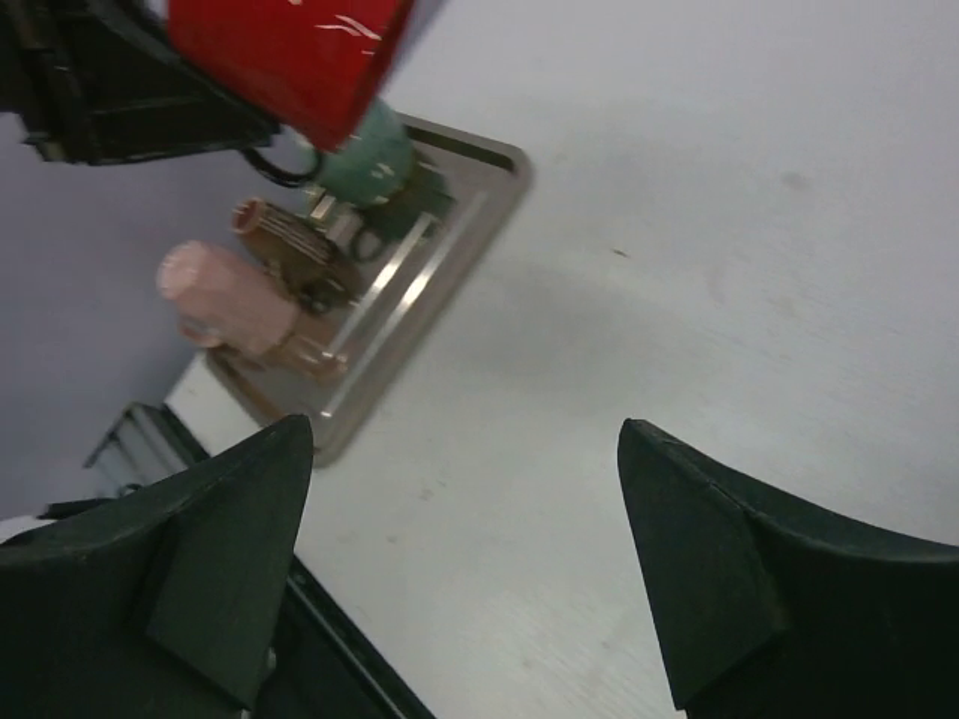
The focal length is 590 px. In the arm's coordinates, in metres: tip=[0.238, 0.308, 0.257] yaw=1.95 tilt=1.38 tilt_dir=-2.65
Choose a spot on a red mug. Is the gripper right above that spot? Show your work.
Red mug: at (310, 60)
Going straight down, the gripper lands at: (676, 565)
Gap right in the picture ≈ -0.070 m
Gap up in the picture ≈ 0.173 m
Picture right, in the arm's axes = (cos(yaw), sin(yaw)) = (cos(1.95), sin(1.95)) = (-0.370, 0.929)
Picture up, in the arm's axes = (-sin(yaw), cos(yaw)) = (-0.929, -0.370)
Move = gap right × picture right + gap up × picture up = -0.070 × (-0.370, 0.929) + 0.173 × (-0.929, -0.370) = (-0.135, -0.129) m
New position = tip + move = (0.238, 0.308) + (-0.135, -0.129) = (0.103, 0.179) m
Distance to move = √((-0.135)² + (-0.129)²) = 0.187 m
Lined up (within 0.02 m)? 0.187 ≥ 0.02, so no
